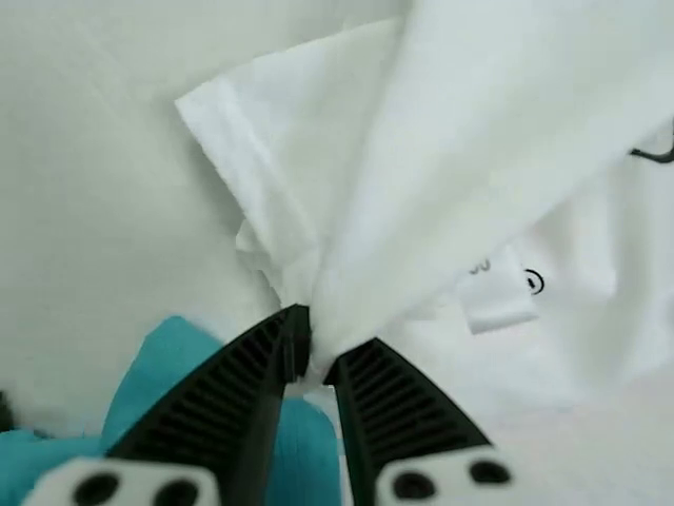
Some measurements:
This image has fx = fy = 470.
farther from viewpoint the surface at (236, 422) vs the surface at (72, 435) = The surface at (72, 435).
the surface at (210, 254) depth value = 200 mm.
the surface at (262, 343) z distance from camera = 116 mm.
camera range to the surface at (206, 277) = 203 mm.
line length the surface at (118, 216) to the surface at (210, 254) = 41 mm.
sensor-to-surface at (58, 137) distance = 194 mm.
